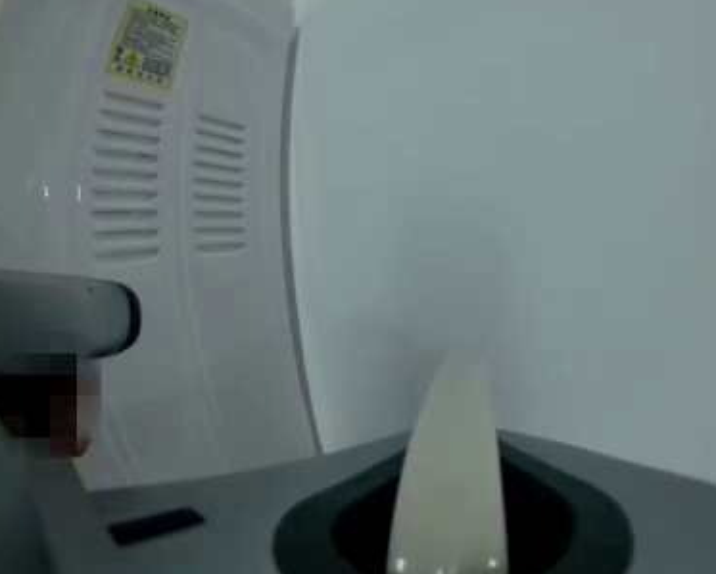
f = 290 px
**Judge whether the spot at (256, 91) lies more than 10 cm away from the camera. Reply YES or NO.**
YES

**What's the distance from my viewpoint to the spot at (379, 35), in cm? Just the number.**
24.3

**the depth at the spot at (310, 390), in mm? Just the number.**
362

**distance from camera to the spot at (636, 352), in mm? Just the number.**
160

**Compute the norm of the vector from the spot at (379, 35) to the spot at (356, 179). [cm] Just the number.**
15.3

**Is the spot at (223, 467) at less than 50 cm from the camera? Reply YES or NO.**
YES

